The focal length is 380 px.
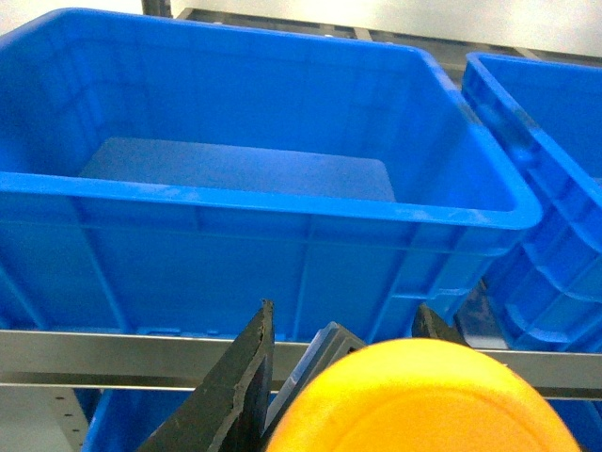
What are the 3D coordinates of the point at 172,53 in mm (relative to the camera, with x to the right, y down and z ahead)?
(-165, -218, 450)

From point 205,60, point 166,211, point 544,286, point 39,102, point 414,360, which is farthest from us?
point 205,60

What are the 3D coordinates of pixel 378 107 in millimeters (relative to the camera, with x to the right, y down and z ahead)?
(90, -167, 497)

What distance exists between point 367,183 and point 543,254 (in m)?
0.251

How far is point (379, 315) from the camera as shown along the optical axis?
0.940 feet

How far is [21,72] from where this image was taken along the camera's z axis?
14.02 inches

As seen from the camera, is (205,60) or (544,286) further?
(205,60)

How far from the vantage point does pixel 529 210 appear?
0.233 m

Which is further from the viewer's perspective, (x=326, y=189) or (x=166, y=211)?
(x=326, y=189)

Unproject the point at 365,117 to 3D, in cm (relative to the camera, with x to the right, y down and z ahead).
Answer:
(7.4, -15.8, 50.6)

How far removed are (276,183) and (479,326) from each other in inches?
11.47

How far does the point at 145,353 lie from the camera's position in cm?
30.9

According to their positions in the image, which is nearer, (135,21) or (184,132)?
(135,21)

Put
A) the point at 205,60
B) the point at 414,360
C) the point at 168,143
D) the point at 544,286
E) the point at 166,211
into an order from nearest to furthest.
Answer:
the point at 414,360 < the point at 166,211 < the point at 544,286 < the point at 205,60 < the point at 168,143

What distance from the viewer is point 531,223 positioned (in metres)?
0.224

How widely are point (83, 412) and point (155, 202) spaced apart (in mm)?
587

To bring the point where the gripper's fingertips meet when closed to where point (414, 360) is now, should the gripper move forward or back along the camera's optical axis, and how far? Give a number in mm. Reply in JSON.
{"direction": "back", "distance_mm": 34}

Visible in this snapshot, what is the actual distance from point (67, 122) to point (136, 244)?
0.969 ft

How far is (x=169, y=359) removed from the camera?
316 mm

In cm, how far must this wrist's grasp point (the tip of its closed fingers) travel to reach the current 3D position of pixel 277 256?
14.4

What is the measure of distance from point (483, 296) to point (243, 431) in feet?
1.139

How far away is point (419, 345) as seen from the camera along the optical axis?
0.073 m

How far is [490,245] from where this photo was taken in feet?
0.789

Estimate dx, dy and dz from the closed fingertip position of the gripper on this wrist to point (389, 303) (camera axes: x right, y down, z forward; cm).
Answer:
(5.0, 2.8, 17.9)

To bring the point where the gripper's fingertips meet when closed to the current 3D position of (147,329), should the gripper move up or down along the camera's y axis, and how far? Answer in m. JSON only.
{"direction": "down", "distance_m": 0.053}

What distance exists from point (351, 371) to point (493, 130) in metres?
0.375

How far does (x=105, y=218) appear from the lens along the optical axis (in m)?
0.217
